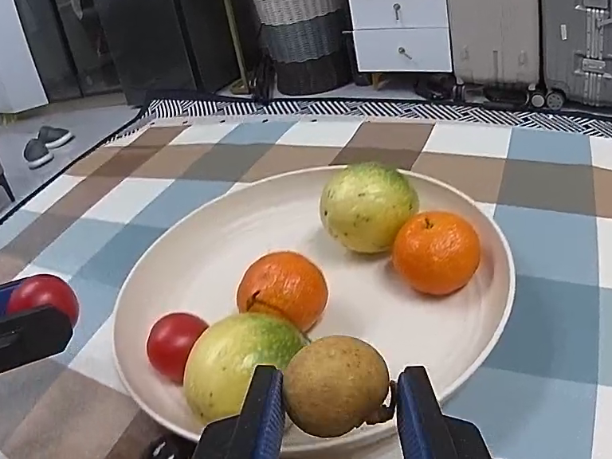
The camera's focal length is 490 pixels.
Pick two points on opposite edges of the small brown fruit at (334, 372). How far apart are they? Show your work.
Physical size: about 2.5 cm
Edges: (328, 336), (345, 434)
Size in pixels = sqrt((345 - 328)^2 + (434 - 336)^2) = 99 px
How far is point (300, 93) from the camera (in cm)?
179.9
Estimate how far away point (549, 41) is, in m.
1.305
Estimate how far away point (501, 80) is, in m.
1.467
